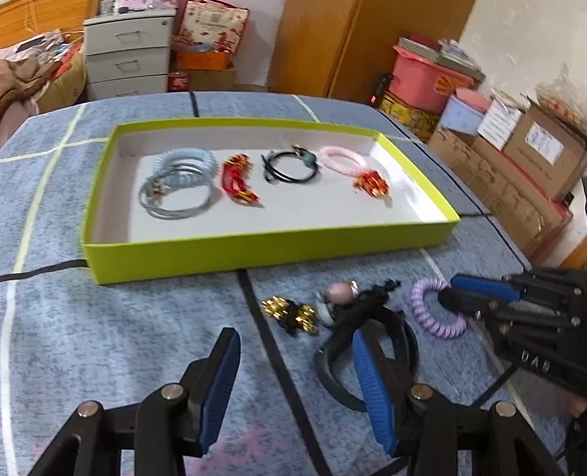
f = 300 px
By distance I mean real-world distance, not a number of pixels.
Query: What's the length of the vector from the spot at column 497, row 351 to the spot at column 242, row 172? A rough figure will do.
Result: 23cm
Query: What's the length of the vector from the spot at column 311, row 74 to the spot at column 402, row 440? A rough figure will do.
Result: 133cm
Query: What's the length of the vector from the spot at column 133, row 279 to the spot at column 549, row 282? A rough figure will do.
Result: 29cm
Query: So how much further back is the spot at column 242, row 172 than the spot at column 497, row 351, then? A rough figure will do.
Result: 12cm
Query: From this vantage point, how far off is the spot at column 311, row 74? A rough figure will do.
Result: 115cm
Query: Give me the range from the camera to the spot at column 549, row 282. A rough figure will do.
Result: 16cm
